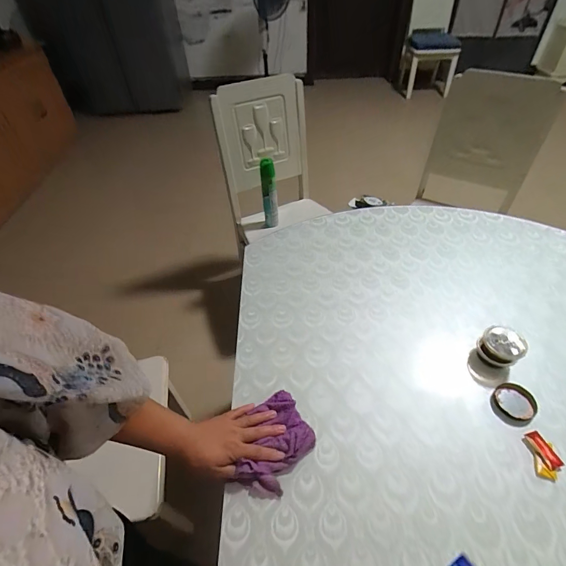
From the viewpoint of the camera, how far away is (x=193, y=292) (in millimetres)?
1914

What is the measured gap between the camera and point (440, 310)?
75.4 cm

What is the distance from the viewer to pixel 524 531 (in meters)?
0.475

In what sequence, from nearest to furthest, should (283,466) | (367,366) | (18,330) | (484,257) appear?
(18,330)
(283,466)
(367,366)
(484,257)

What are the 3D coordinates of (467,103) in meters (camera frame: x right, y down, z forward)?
(0.655, -0.637, 1.217)

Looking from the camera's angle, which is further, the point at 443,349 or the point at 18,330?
the point at 443,349

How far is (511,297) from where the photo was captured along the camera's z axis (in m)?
0.758

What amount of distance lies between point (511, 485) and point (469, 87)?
47.98 inches

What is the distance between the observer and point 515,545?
464 mm

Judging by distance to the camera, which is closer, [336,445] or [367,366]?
[336,445]

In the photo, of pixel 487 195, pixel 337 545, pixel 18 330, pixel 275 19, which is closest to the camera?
pixel 18 330

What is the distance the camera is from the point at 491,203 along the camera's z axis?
1473 mm

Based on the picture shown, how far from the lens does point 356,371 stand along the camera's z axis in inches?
25.35

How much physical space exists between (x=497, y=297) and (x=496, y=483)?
0.394 metres

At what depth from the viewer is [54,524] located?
23.1 centimetres

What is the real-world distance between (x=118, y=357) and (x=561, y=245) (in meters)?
1.003

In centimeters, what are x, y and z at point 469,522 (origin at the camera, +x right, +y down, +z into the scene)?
(26.4, 34.0, 48.5)

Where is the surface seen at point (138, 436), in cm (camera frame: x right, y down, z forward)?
(-18.7, 19.9, 44.3)

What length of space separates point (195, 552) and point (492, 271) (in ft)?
3.938

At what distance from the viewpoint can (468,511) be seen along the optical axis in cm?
49.5

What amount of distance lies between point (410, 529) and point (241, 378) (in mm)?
347

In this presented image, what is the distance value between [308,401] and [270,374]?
0.284 feet
